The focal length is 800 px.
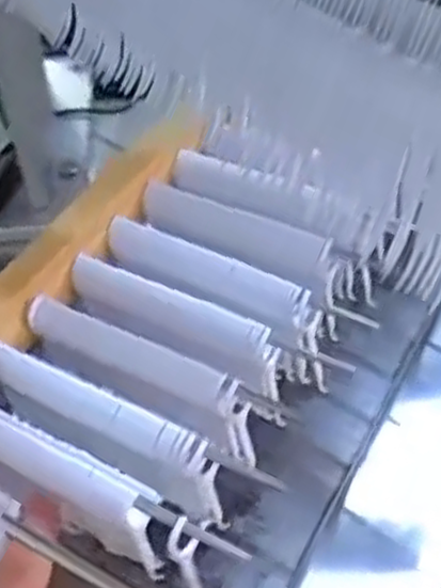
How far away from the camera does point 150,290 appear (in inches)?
13.76

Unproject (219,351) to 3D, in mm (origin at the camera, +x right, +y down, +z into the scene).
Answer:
(-1, 24, 343)

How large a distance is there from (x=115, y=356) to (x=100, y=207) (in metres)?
0.08

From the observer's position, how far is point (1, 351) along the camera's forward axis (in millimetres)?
324

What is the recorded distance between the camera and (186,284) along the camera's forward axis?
37.0cm

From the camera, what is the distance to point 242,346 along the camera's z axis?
0.33 meters

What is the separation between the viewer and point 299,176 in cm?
20.1

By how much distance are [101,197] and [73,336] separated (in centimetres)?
7.1

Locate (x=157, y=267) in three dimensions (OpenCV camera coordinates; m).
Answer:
(-0.029, -0.012, 0.372)

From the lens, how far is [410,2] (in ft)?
0.48

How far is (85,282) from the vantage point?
1.183 feet

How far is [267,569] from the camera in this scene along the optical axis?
380 mm

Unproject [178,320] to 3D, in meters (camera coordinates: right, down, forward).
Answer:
(-0.018, 0.011, 0.349)

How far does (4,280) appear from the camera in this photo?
1.113 feet

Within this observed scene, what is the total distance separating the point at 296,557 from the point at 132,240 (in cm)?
16.5

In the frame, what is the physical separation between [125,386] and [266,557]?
0.11m
